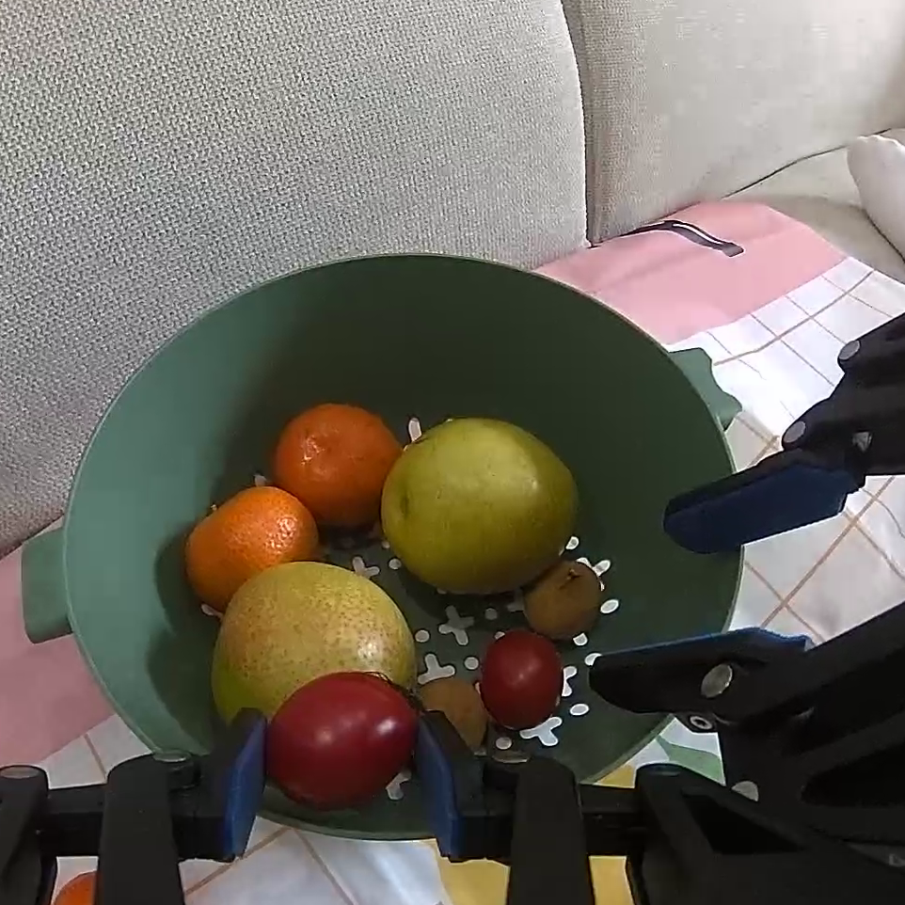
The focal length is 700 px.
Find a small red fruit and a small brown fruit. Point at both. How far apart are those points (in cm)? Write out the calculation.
Small red fruit: pixel (520, 671), depth ≈ 21.3 cm
Small brown fruit: pixel (562, 607), depth ≈ 22.7 cm
Difference in the image plane ≈ 2.6 cm
Depth difference = 22.7 − 21.3 = 1.4 cm
Distance = √(difference in the image plane² + depth difference²) = √(2.6² + 1.4²) = 3.0 cm
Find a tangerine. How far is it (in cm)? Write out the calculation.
Pixel: (332, 458)
Edges: (315, 517), (353, 406)
Span in the image = √((353 − 315)² + (517 − 406)²) = 117 px
Actual span ≈ 4.4 cm
Depth = focal length × actual span ÷ span in the image = 700 × 4.4 ÷ 117 = 26.3 cm
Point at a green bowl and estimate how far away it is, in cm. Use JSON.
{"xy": [416, 340], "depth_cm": 26.4}
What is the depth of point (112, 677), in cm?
17.3
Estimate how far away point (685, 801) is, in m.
0.084
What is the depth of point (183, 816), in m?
0.099
